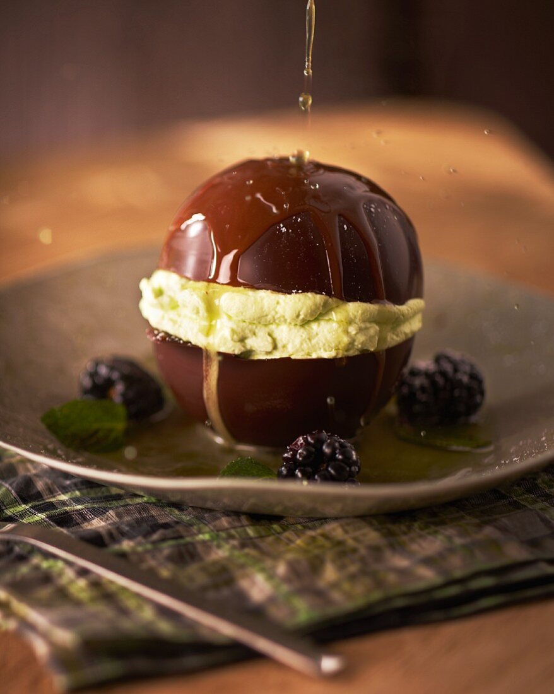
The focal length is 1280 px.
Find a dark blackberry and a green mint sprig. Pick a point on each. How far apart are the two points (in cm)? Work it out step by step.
Dark blackberry: pixel (441, 390), depth ≈ 38.8 cm
Green mint sprig: pixel (88, 424), depth ≈ 37.3 cm
Gap across the image ≈ 10.5 cm
Depth gap = 38.8 - 37.3 = 1.5 cm
Straight-line distance = √(gap across the image² + depth gap²) = √(10.5² + 1.5²) = 10.6 cm
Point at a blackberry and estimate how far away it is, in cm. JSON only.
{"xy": [320, 459], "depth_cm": 33.5}
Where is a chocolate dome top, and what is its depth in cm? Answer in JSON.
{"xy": [296, 233], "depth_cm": 35.1}
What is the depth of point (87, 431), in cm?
37.1
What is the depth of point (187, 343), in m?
0.360
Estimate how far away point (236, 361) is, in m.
0.354
